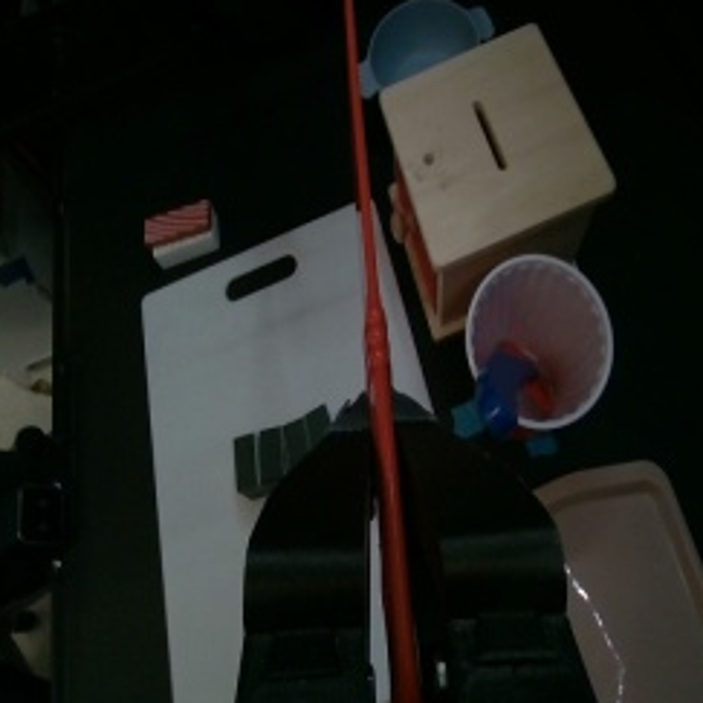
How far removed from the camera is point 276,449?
40.8cm

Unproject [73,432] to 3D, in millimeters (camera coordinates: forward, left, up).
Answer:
(486, 299, -65)

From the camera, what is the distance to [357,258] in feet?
1.619

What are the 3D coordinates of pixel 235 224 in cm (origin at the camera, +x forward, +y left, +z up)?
(53.6, 13.6, 11.2)

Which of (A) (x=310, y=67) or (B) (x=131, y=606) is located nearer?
(B) (x=131, y=606)

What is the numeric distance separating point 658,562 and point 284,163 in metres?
0.484

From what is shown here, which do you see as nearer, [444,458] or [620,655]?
[444,458]

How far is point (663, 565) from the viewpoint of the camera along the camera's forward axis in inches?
13.85

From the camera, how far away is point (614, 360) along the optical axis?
0.413m

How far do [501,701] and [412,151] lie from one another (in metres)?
0.365

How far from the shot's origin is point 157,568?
424 millimetres

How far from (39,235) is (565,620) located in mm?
1355

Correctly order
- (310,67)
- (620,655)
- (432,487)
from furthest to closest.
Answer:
(310,67)
(620,655)
(432,487)

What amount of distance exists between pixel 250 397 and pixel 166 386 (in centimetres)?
9.7

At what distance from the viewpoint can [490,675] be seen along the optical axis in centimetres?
6.5

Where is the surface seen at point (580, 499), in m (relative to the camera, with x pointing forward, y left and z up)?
(0.376, -0.193, -0.093)

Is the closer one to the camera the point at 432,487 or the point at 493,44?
the point at 432,487

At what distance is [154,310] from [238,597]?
260 mm

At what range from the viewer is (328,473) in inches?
3.65

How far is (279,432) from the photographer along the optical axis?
413 millimetres

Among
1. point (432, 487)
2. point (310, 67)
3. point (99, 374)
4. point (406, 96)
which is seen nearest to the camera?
point (432, 487)

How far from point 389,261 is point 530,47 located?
0.644 feet

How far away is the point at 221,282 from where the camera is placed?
1.683 ft
